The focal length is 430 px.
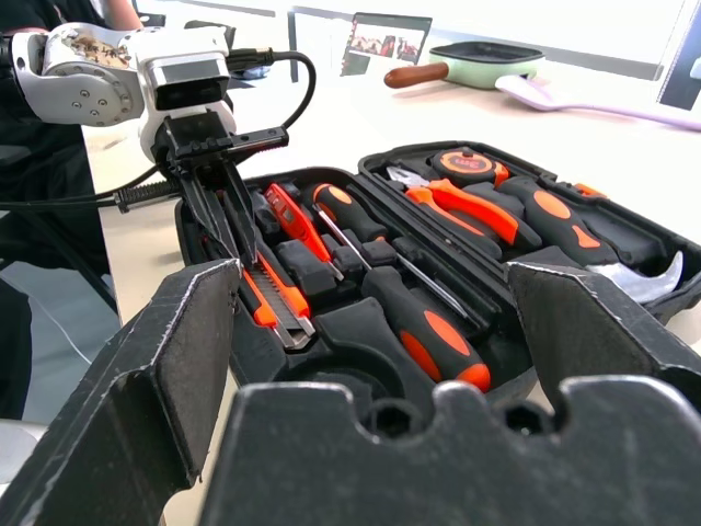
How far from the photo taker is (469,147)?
40.3cm

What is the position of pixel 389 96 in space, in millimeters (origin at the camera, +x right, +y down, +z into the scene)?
(75, -286, 752)

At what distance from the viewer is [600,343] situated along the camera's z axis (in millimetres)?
68

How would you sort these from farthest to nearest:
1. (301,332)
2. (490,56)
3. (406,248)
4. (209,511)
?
(490,56) → (406,248) → (301,332) → (209,511)

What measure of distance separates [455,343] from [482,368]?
18mm

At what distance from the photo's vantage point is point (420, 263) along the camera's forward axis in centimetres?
27.1

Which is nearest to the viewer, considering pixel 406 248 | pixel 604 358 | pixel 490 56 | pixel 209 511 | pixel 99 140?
pixel 209 511

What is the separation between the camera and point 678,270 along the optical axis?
0.255 m

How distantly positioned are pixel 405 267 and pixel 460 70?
560 millimetres

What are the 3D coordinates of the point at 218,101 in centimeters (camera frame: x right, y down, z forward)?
(-7.9, -9.9, 26.7)

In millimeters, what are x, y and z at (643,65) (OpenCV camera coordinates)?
(541, -357, 781)

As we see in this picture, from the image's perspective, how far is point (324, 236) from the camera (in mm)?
283

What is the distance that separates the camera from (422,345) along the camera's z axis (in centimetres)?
20.8

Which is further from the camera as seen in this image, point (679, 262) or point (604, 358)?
point (679, 262)

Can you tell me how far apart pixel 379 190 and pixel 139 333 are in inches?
10.98

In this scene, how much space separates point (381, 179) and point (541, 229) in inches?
4.75

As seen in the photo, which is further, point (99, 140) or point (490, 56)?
point (490, 56)

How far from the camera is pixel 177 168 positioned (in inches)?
10.45

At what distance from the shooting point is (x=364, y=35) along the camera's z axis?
47.40 inches

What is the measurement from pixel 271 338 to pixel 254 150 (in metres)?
0.135

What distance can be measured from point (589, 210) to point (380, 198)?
0.503 ft

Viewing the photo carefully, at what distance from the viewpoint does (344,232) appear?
0.951 feet

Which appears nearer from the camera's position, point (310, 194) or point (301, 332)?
point (301, 332)
